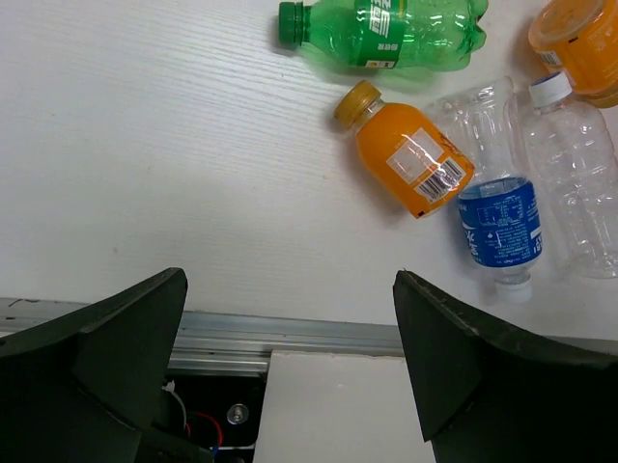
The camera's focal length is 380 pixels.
Would a small move of the gripper to the camera's right take it farther from the orange bottle at (404, 149)? Format: JSON
=> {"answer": "no"}
Relative to the green plastic bottle at (432, 34), is the camera's pointing error a rightward one? Format: JSON
=> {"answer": "no"}
